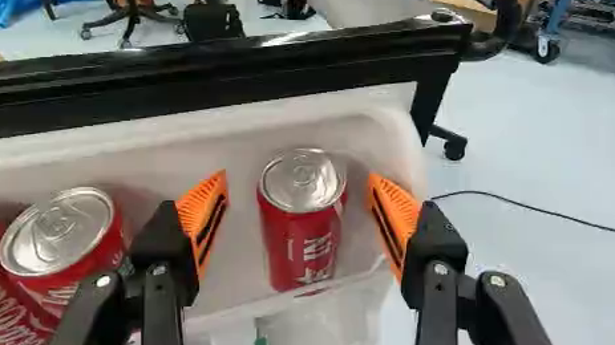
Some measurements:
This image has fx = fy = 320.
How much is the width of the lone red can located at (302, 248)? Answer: I'd put it at 4.9 centimetres.
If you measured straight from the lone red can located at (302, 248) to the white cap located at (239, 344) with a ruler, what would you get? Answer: roughly 14.7 centimetres
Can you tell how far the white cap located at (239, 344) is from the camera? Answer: Estimated at 27.4 centimetres.
